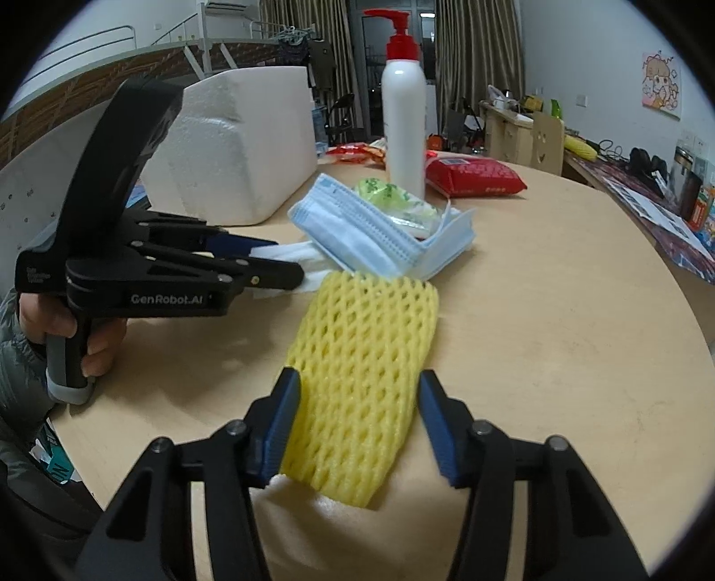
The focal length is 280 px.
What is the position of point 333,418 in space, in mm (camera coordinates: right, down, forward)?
(-10, 46, 104)

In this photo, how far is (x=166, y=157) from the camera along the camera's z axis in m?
0.201

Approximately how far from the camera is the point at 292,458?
0.319 ft

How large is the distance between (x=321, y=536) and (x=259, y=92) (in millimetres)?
316

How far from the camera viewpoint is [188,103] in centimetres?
15.8

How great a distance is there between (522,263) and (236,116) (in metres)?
0.264

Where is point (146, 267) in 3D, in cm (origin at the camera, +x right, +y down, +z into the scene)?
(-9.5, -1.7, 9.5)

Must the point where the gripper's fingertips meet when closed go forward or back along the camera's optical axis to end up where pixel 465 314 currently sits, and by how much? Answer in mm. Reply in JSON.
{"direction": "forward", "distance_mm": 28}

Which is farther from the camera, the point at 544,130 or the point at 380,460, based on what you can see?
the point at 544,130

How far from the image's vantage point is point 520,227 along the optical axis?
0.740ft

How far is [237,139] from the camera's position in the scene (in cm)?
18.7

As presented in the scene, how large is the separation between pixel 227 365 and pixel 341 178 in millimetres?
275

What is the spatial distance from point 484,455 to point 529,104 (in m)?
2.847

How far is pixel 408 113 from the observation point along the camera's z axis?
0.563ft

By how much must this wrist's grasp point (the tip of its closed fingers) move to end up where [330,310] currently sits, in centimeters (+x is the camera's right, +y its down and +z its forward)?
(-1.5, -3.3, 0.7)

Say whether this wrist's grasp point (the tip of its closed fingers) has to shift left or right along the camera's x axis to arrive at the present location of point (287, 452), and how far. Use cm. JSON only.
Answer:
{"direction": "left", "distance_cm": 3.1}

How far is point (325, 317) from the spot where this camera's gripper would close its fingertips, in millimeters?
35

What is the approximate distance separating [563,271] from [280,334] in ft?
0.723

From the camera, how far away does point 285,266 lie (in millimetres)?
162

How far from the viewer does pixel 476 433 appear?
2.76 inches

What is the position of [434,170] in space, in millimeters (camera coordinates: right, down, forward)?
(82, -143, 262)

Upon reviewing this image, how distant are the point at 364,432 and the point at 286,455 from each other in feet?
0.114

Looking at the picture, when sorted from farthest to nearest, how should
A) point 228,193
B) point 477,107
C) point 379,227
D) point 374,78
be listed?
point 374,78 > point 477,107 > point 228,193 > point 379,227

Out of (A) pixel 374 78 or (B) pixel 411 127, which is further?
(A) pixel 374 78

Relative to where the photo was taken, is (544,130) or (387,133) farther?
(544,130)

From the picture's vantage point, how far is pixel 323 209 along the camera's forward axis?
16.5 centimetres

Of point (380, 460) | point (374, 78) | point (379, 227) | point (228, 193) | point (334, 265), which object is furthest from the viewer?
point (374, 78)
